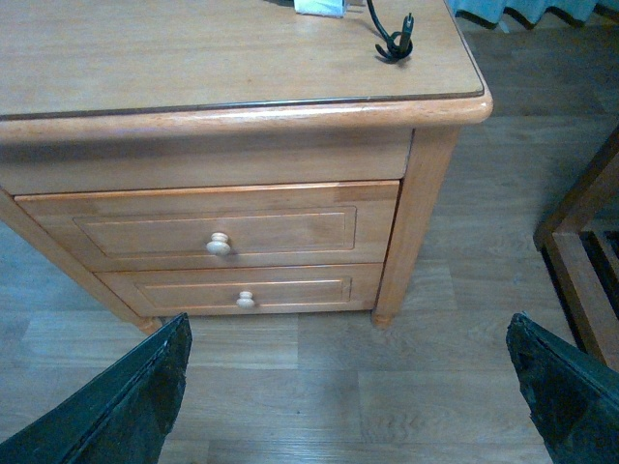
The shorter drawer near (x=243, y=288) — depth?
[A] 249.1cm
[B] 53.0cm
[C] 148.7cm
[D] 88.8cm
B
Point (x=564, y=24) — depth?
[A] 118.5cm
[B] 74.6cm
A
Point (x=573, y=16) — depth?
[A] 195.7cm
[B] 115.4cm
B
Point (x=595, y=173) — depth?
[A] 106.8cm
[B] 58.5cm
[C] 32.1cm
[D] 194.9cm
B
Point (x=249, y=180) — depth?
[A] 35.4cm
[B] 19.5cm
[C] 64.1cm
A
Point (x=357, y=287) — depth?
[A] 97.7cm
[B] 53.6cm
B
